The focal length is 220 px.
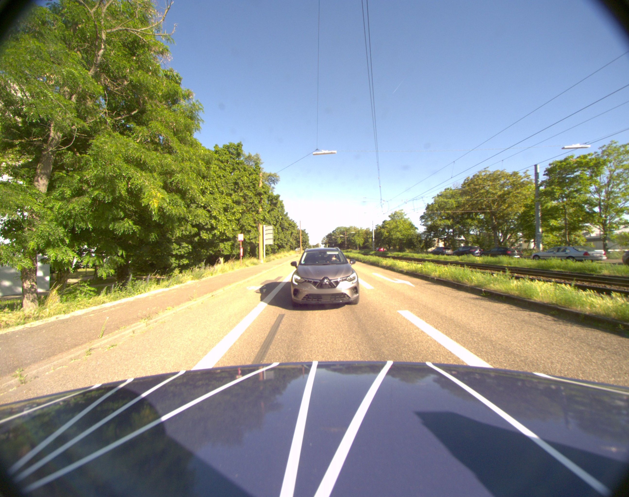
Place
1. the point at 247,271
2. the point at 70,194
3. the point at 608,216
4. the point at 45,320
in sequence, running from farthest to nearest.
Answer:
the point at 608,216 → the point at 247,271 → the point at 70,194 → the point at 45,320

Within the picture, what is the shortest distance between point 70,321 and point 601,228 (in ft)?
139

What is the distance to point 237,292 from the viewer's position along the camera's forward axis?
30.0 ft

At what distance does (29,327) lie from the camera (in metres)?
5.15

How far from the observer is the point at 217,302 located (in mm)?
7461

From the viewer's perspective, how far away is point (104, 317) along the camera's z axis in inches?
229

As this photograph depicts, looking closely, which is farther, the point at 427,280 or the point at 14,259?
the point at 427,280

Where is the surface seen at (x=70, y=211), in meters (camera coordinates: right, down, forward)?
(-6.34, -1.03, 5.72)

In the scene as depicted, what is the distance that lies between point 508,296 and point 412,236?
61.4 metres

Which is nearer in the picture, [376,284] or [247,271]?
[376,284]

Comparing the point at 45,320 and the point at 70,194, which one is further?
the point at 70,194

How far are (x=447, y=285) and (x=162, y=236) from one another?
12.0 meters

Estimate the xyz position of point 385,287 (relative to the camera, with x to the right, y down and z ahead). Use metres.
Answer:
(2.86, 1.49, 9.01)

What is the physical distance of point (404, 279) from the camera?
10.9 meters

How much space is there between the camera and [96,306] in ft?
21.7

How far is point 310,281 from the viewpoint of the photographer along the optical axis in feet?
17.5

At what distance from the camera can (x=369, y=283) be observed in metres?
10.0

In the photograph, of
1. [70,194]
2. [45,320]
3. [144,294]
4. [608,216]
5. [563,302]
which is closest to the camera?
[563,302]

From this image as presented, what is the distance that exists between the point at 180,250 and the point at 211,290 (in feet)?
15.2

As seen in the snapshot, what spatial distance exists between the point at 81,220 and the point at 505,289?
1243 centimetres

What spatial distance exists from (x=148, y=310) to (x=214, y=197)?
8644 millimetres

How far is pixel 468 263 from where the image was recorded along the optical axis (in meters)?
18.6

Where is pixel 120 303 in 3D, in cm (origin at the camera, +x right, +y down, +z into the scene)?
(-652, 174, 737)
